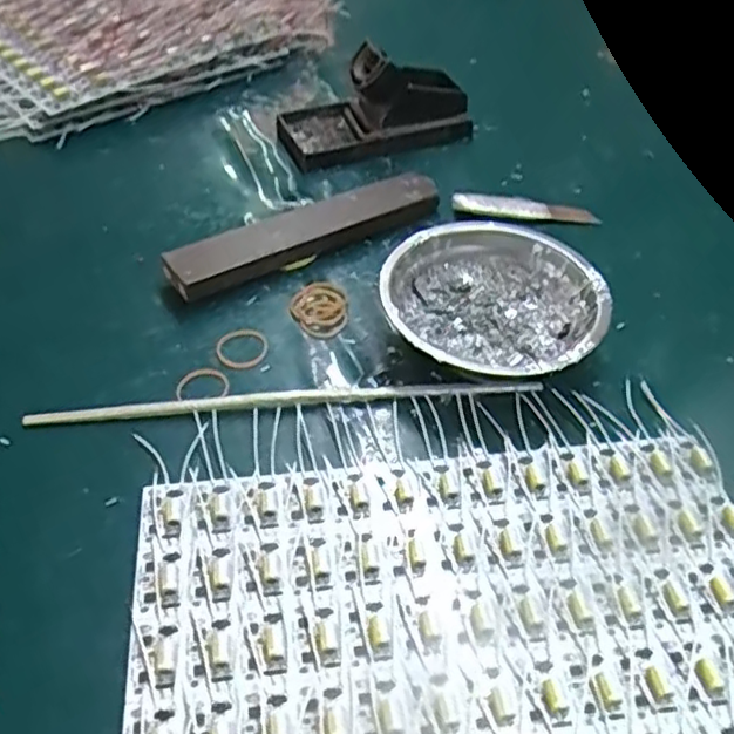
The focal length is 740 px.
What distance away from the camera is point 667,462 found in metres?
0.38

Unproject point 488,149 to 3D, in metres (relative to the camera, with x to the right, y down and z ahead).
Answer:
(0.099, -0.178, 0.604)

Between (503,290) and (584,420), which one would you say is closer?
(584,420)

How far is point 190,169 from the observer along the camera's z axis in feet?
1.80

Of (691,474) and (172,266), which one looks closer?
(691,474)

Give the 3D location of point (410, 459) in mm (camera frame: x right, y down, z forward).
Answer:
(23, 48, 381)

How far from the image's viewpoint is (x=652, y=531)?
0.35m

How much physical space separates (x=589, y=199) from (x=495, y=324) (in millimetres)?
161

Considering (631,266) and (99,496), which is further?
(631,266)

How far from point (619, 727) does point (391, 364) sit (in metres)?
0.22

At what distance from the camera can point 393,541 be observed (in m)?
0.35

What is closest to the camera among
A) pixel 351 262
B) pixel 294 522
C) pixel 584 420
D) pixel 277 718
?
pixel 277 718

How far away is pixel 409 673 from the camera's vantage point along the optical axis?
309 millimetres

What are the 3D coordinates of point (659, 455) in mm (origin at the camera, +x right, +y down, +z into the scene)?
(153, 46, 385)

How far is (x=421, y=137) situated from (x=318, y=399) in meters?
0.28

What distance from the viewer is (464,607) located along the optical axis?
32.8cm

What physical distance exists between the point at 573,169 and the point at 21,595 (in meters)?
0.47

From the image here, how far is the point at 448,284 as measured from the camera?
0.46 m

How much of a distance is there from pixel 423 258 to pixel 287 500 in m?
0.18

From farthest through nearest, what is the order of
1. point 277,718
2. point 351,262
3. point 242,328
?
point 351,262
point 242,328
point 277,718

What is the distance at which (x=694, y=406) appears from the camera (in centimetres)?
41.1

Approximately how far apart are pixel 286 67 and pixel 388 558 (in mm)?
482

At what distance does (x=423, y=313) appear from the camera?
17.49 inches
